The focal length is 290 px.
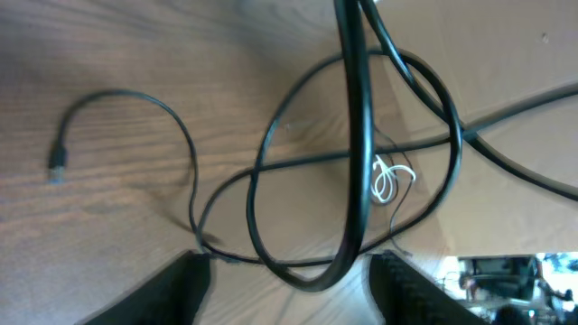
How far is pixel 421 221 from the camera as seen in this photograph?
0.817 m

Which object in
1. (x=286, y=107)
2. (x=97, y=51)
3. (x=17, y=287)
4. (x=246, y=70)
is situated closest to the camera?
(x=17, y=287)

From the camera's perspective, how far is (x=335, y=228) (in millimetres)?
533

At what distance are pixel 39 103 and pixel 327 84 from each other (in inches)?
19.54

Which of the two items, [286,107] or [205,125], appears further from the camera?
[286,107]

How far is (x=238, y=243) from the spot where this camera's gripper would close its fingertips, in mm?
302

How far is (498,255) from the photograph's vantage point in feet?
2.780

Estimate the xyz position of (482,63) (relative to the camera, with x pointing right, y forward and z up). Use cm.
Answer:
(49.8, 75.5, 25.8)

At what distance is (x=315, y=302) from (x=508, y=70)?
729 millimetres

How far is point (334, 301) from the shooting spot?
48.4 centimetres

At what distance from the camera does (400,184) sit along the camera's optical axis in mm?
779

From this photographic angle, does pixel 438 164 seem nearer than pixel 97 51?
No

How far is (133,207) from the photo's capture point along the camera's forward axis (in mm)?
300

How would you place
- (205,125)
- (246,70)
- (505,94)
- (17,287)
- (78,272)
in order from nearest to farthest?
(17,287) → (78,272) → (205,125) → (246,70) → (505,94)

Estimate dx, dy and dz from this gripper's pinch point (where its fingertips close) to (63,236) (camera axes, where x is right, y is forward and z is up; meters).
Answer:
(-0.198, 0.158, -0.031)

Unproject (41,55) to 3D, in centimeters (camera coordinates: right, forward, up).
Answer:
(-23.5, 27.4, 10.2)

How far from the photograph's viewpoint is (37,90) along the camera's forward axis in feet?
0.871

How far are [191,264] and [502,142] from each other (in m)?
0.909

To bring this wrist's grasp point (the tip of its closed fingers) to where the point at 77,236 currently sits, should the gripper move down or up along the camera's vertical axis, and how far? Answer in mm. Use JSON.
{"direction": "down", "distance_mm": 33}

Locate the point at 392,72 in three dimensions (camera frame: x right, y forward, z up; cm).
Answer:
(31.2, 90.0, 27.8)

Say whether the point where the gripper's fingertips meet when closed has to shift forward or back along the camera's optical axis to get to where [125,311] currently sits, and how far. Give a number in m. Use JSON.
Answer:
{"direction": "back", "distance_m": 0.036}

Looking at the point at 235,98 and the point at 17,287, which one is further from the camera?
the point at 235,98

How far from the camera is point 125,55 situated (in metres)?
0.332

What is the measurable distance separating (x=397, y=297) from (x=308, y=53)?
0.596 m

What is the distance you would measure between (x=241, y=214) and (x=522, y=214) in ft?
2.617

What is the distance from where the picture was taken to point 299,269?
1.459ft

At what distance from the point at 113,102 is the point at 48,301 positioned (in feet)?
0.632
